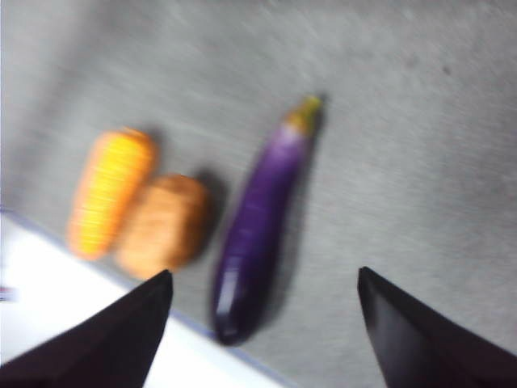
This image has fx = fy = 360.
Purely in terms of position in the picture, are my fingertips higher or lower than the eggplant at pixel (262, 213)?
Lower.
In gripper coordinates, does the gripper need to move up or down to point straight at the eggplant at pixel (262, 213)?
Down.
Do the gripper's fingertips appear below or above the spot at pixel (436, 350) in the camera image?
Above.
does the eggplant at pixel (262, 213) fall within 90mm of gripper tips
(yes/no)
No.
